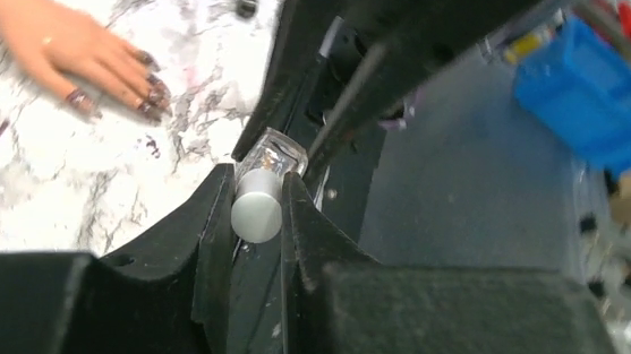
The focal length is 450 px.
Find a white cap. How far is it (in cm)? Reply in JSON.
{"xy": [255, 208], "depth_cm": 12.4}
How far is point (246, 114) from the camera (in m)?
0.50
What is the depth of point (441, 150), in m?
0.63
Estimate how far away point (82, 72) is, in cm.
41.0
